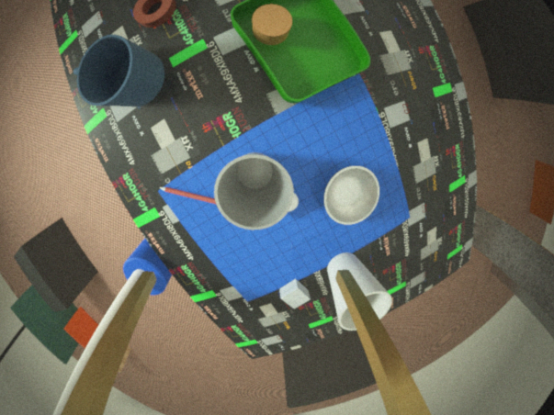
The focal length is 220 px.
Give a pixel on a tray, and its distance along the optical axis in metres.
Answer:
(308, 43), 0.229 metres

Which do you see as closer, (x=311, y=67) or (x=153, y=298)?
(x=311, y=67)

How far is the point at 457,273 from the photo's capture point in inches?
62.34

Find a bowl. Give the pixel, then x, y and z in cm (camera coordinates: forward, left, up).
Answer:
[351, 195], at (31.3, -11.1, 1.8)

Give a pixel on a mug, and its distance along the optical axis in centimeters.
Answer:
[112,71], 19.7 centimeters

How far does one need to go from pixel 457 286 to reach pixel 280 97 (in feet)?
8.56

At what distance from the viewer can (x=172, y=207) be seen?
11.82 inches

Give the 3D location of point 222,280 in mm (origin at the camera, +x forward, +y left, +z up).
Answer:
(362, 94, -130)

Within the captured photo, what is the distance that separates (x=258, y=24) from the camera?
0.19 m

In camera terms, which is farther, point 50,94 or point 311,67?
point 50,94

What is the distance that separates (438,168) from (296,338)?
1.528 ft

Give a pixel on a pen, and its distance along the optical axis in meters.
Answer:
[188,195], 0.289 meters

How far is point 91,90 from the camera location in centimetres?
16.7

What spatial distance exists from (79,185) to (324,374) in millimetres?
2055

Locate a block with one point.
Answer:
(294, 294)

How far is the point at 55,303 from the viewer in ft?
2.63

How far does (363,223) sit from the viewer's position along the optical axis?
1.110ft

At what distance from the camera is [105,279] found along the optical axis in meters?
1.27

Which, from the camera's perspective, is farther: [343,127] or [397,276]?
[397,276]

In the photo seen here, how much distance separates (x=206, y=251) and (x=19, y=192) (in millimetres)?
2175

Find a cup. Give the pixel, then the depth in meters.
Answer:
(254,191), 0.289 meters

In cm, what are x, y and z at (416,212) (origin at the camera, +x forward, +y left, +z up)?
(34.5, -25.7, -1.1)

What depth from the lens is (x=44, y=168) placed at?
88.8 centimetres
